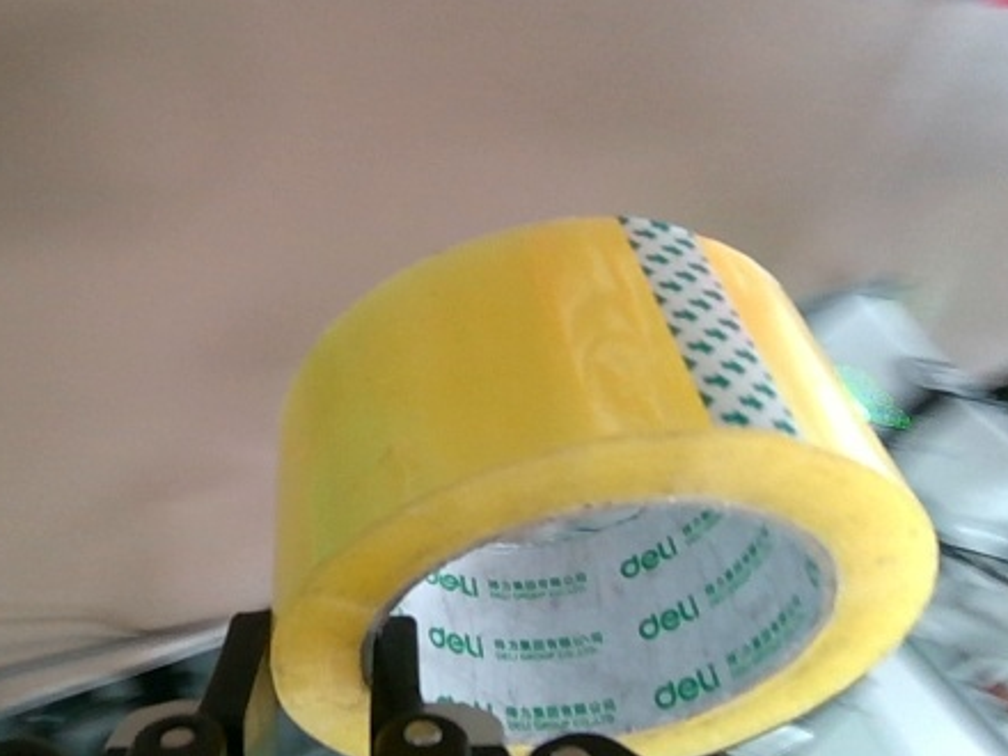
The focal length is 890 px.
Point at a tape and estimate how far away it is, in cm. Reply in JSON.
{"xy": [580, 450], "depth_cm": 11.1}
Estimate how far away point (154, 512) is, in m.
0.643
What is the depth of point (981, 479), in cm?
78.2
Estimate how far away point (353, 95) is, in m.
0.482
